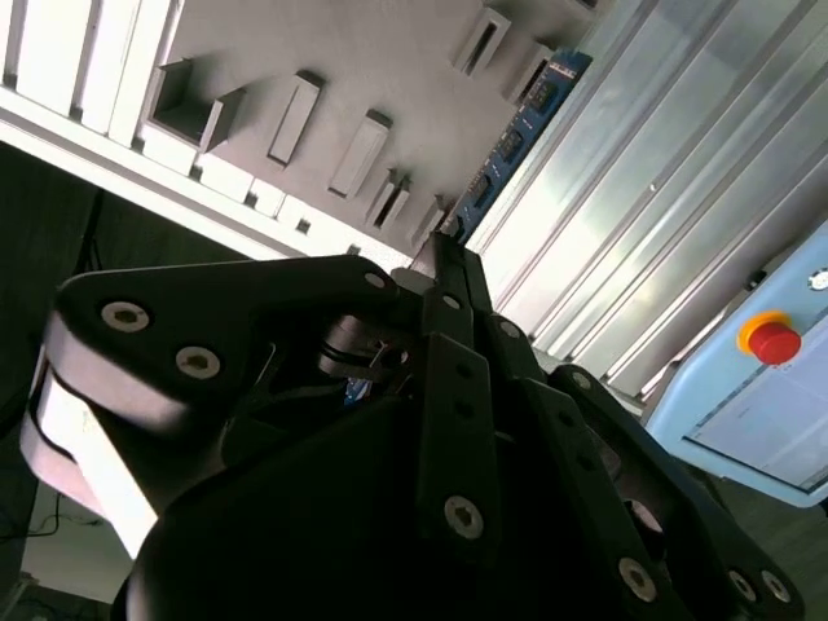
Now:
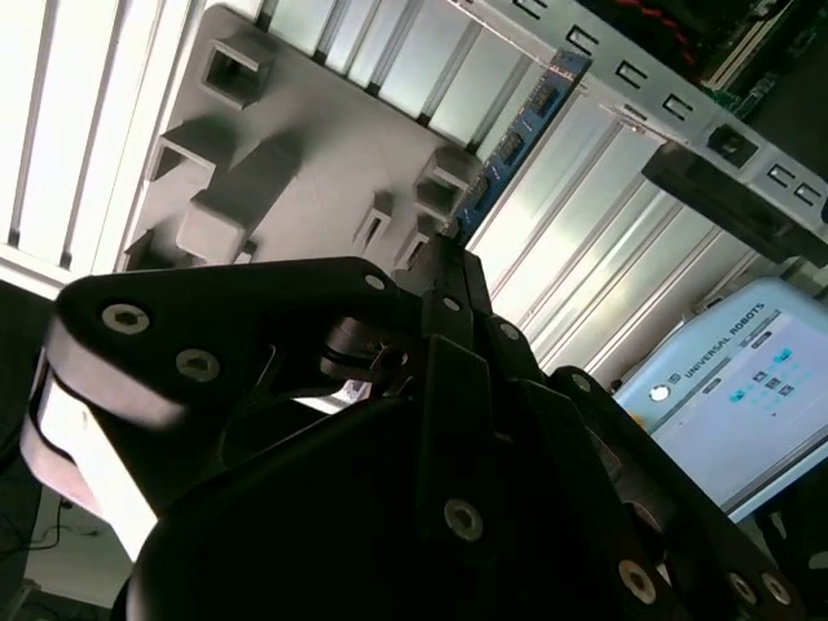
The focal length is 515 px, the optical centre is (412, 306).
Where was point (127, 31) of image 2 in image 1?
out of view
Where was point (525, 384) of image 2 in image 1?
on the gripper
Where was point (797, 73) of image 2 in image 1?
out of view
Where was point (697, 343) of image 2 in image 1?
out of view
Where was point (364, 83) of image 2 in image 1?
out of view
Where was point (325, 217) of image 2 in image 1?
[415, 39]
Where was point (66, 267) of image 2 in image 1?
[77, 120]
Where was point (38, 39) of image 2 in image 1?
out of view
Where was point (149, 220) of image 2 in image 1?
[187, 45]
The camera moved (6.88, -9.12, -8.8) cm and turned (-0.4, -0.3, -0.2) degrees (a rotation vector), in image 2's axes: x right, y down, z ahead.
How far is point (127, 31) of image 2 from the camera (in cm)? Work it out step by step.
Same point in image 1: out of view, so can't triangulate
Depth by eye: about 32.5 cm
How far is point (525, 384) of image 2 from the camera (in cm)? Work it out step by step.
Same point in image 1: it moves with the camera, so can't triangulate
Depth by eye: about 10.3 cm
